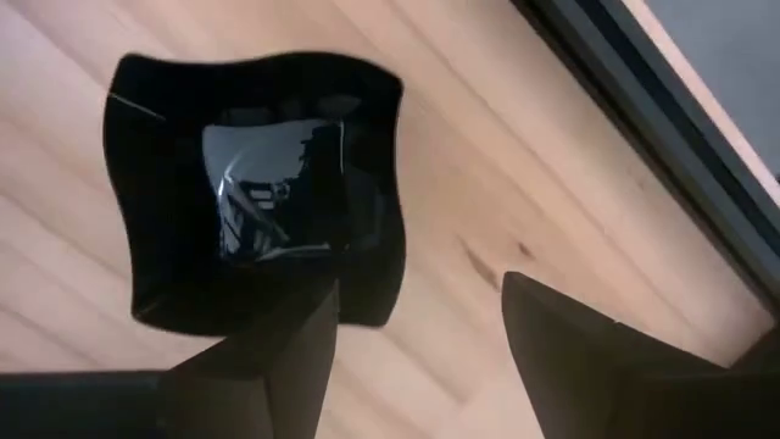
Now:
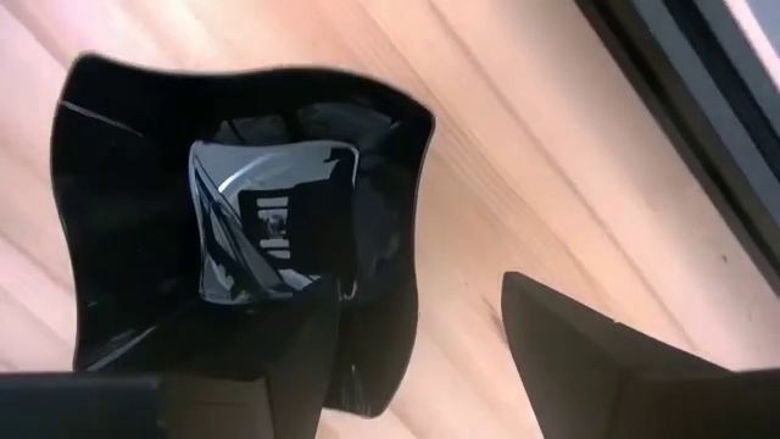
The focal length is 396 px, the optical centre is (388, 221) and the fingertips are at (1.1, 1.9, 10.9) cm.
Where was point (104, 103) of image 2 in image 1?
[138, 92]
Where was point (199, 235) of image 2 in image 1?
[218, 209]
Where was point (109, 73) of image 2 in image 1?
[143, 67]
